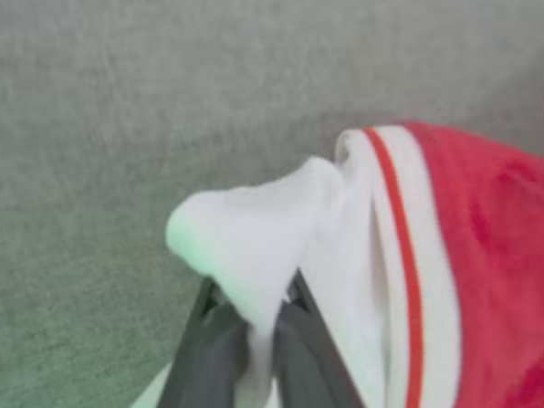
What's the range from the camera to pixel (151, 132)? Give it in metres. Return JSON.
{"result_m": 0.137}
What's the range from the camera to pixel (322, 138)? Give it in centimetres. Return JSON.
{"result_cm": 15.9}
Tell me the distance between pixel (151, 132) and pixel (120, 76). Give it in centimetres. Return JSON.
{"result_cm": 2.0}
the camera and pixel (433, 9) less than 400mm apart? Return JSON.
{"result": true}
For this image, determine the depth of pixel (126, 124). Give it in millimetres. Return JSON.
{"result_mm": 135}
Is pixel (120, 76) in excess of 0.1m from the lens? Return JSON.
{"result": true}
